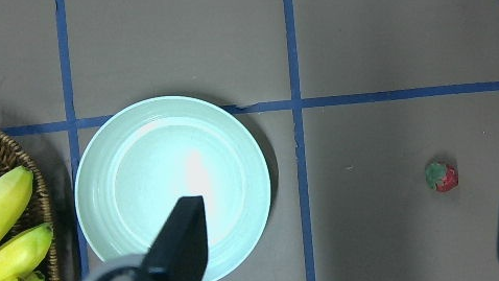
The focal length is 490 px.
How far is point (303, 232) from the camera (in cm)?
51.9
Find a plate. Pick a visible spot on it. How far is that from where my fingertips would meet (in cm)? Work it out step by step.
Where the fingertips would meet: at (351, 206), depth ≈ 15.9 cm
Plate: at (165, 149), depth ≈ 50.6 cm
Ahead = object depth − fingertip depth = 50.6 − 15.9 = 34.7 cm
Right of the fingertips ≈ -16.8 cm
Down from the fingertips ≈ 2.6 cm
Total distance = √(ahead² + right² + down²) = √(34.7² + (-16.8)² + 2.6²) = 38.6 cm
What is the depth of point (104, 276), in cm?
9.9
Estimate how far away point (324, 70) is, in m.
0.52
